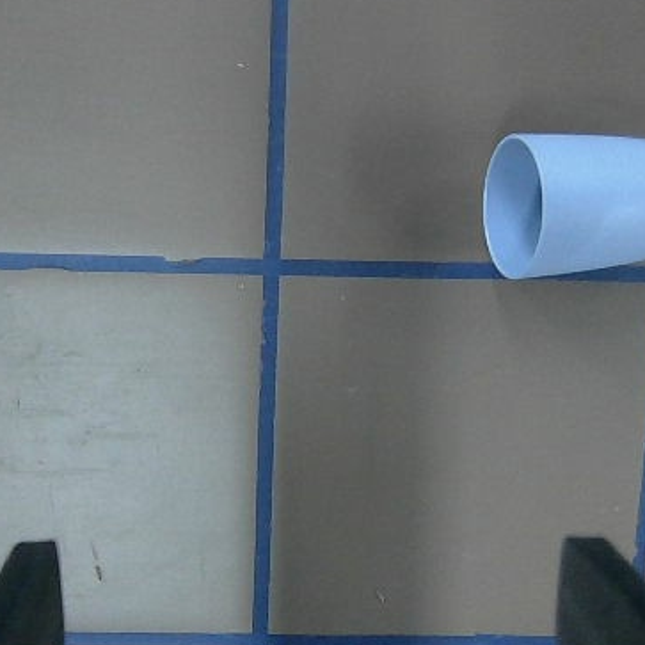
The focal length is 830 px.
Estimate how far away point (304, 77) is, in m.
0.482
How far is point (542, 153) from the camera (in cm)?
42.7
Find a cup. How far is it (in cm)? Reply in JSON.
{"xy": [573, 201], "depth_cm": 41.9}
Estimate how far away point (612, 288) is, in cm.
50.4
